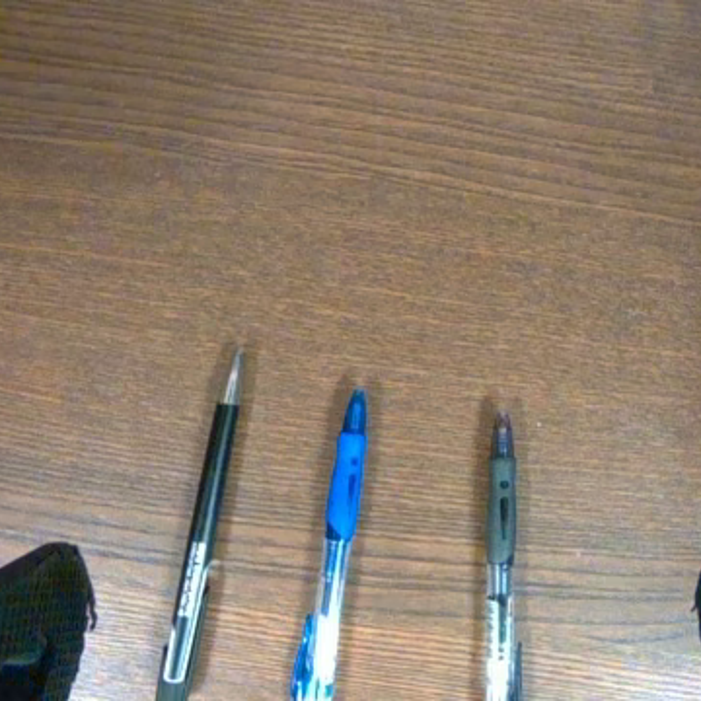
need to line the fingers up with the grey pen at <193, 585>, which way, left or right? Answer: Left.
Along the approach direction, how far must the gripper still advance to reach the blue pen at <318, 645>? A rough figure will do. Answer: ~10 cm.
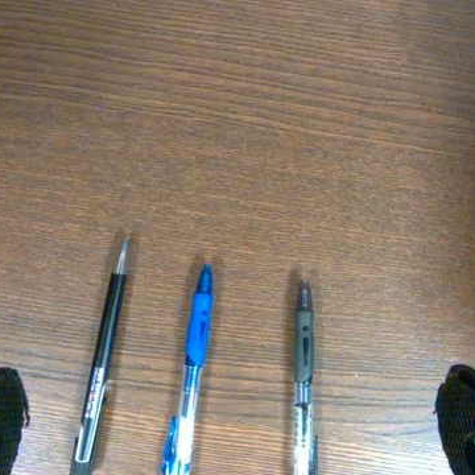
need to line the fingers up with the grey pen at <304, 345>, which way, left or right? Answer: Right.
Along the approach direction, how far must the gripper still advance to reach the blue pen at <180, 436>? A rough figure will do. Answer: ~10 cm.
